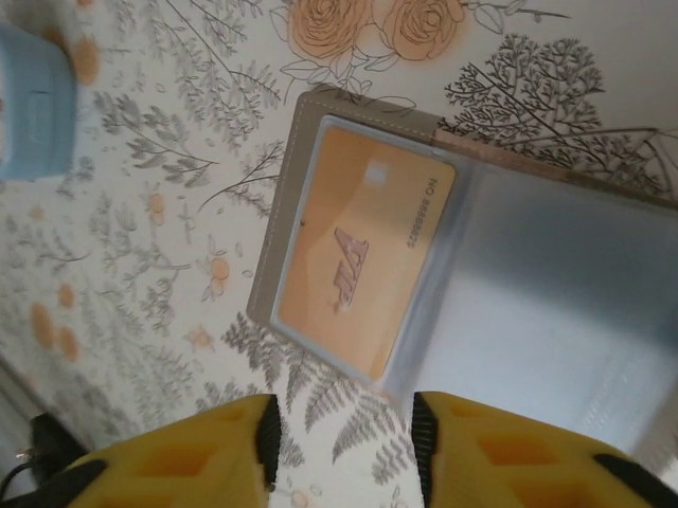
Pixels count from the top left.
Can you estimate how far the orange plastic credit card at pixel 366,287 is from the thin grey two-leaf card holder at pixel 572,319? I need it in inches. 2.7 inches
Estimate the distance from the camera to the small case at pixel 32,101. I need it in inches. 9.3 inches
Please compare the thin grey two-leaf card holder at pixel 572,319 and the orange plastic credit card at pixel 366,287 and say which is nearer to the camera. The thin grey two-leaf card holder
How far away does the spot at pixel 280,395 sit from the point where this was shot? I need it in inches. 7.9 inches
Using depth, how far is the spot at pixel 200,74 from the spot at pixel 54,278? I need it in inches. 8.4 inches
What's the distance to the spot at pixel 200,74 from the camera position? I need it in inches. 7.9 inches
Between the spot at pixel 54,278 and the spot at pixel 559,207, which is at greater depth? The spot at pixel 54,278
